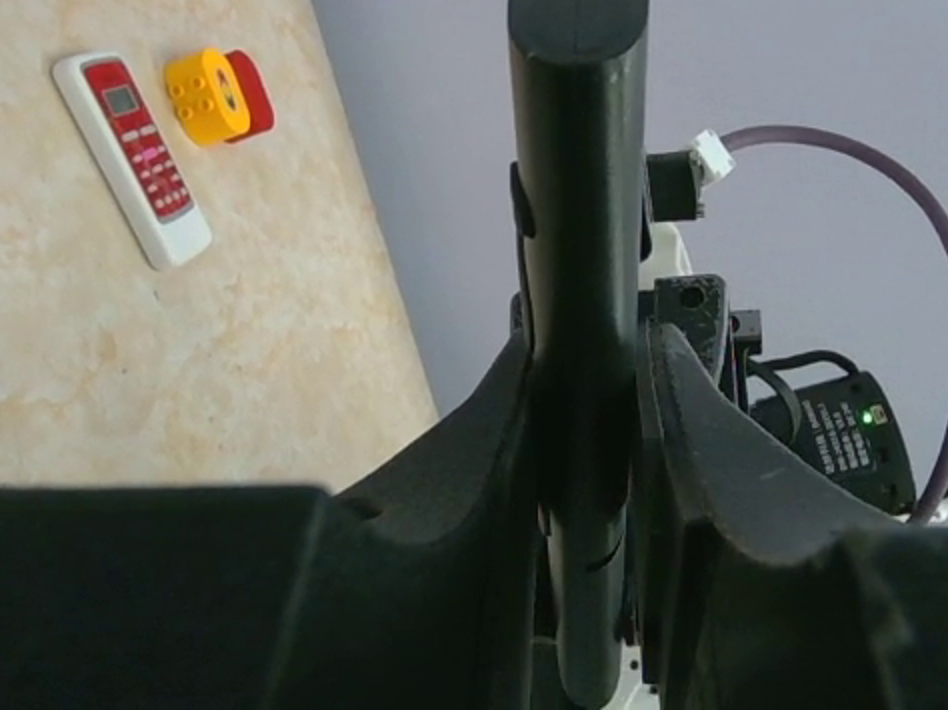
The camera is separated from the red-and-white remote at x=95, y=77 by 50.0 centimetres.
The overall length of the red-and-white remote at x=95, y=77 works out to 13.3 centimetres.
